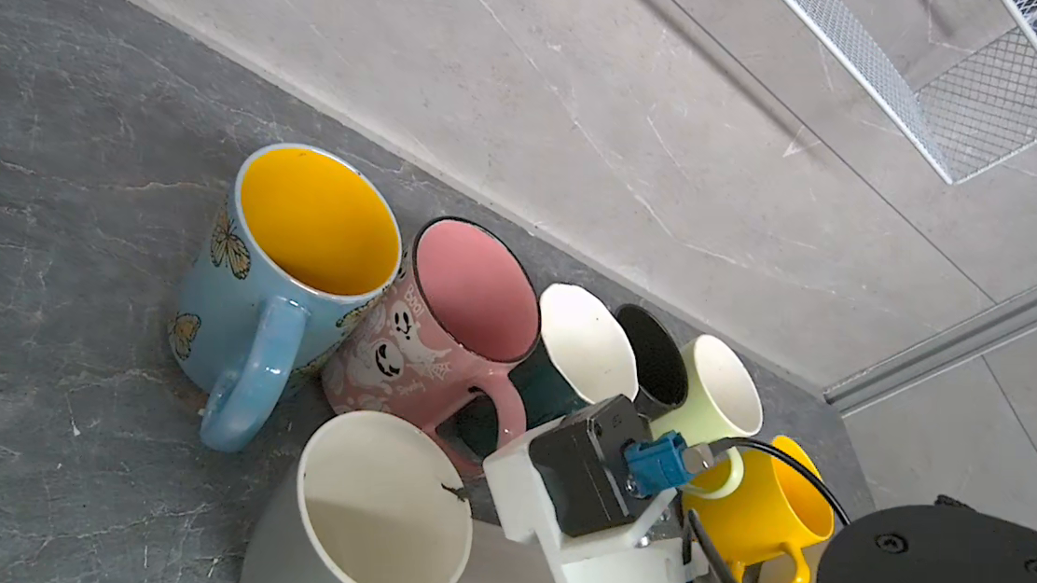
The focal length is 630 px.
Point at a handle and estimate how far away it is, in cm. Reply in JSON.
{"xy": [247, 391], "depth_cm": 26.0}
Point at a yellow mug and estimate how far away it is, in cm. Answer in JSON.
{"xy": [764, 523], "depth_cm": 49.4}
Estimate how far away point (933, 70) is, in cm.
53.3
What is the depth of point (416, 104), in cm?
55.0
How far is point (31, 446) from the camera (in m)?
0.28
